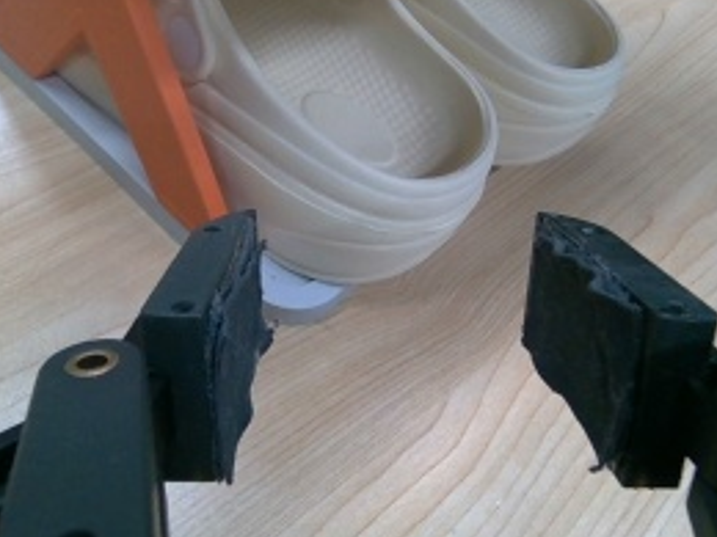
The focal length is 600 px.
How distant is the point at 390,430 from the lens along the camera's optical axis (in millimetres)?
200

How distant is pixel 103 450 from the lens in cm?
5.7

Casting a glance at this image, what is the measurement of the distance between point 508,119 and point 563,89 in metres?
0.022

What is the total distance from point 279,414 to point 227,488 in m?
0.028

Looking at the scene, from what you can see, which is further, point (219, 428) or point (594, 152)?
point (594, 152)

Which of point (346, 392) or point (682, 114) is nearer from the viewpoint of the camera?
point (346, 392)

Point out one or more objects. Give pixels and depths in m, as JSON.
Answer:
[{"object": "clogs", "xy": [359, 86], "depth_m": 0.220}, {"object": "orange rack strut", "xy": [153, 100], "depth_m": 0.170}]

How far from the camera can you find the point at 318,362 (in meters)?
0.205

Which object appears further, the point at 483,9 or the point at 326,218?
the point at 483,9

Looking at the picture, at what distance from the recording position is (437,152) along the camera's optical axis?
8.24 inches

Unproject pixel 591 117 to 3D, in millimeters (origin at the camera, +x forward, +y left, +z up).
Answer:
(243, -94, 61)

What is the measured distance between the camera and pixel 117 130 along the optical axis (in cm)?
21.8

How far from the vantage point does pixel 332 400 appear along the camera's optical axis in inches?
7.85

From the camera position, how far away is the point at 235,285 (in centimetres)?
8.7

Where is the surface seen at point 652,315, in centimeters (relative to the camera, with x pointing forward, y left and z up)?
(7.5, -3.6, -0.6)

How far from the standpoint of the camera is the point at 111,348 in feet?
0.239

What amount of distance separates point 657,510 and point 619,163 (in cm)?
17.1

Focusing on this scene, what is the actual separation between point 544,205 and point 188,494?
0.641 ft
